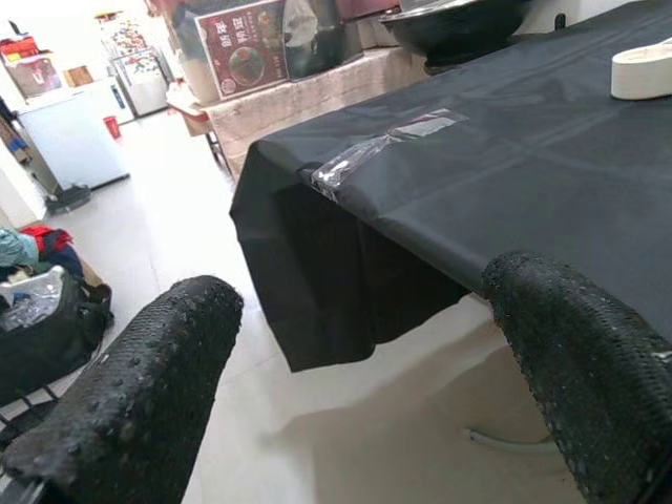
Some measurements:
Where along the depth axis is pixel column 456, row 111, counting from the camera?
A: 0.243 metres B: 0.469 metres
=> B
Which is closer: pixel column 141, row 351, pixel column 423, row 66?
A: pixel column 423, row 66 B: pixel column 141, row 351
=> B
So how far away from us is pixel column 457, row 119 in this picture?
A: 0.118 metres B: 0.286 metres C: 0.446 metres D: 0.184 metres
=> C
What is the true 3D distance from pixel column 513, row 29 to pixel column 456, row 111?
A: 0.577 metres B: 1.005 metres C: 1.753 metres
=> A
